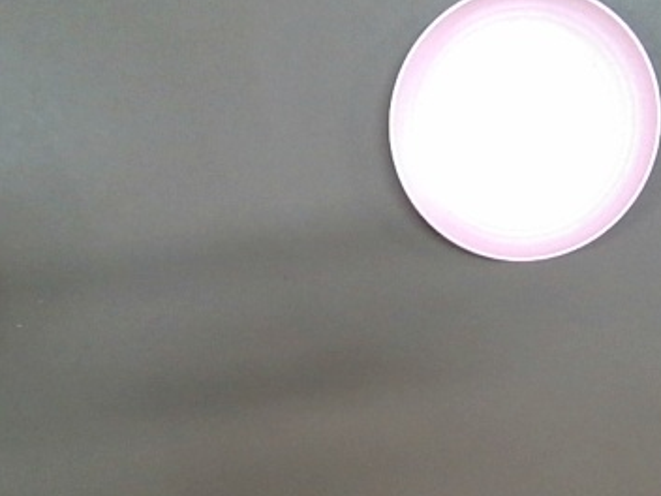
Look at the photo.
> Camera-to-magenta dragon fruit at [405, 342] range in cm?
The camera can't see the magenta dragon fruit from here.
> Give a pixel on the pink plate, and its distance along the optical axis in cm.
[526, 121], 53.5 cm
